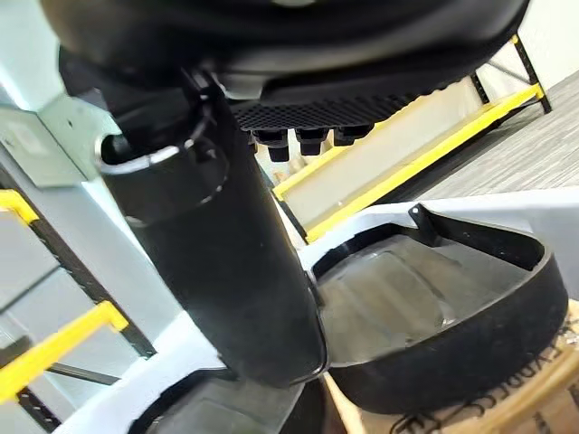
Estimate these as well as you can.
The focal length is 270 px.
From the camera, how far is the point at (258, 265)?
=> 7.5 centimeters or so.
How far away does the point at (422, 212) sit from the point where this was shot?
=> The depth is 21.8 centimeters.
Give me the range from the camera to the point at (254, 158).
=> Roughly 7.3 centimeters.
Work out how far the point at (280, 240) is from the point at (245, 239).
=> It's about 1.2 centimeters.
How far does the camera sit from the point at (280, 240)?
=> Close to 8.0 centimeters.
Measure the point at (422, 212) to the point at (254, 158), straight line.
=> About 18.6 centimeters apart.
